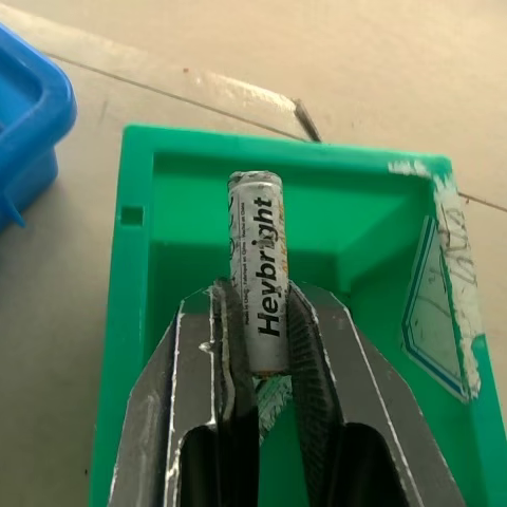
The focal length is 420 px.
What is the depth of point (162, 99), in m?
0.249
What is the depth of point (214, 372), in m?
0.064
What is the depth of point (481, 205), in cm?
25.7
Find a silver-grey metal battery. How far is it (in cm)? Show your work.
Pixel: (257, 271)
Opposite edges: (232, 275), (287, 271)
Size in pixels = √((287 − 232)² + (275 − 271)²) = 55 px
Real size ≈ 1.3 cm
Depth = focal length × real size / size in pixels = 420 × 1.3 / 55 = 9.9 cm
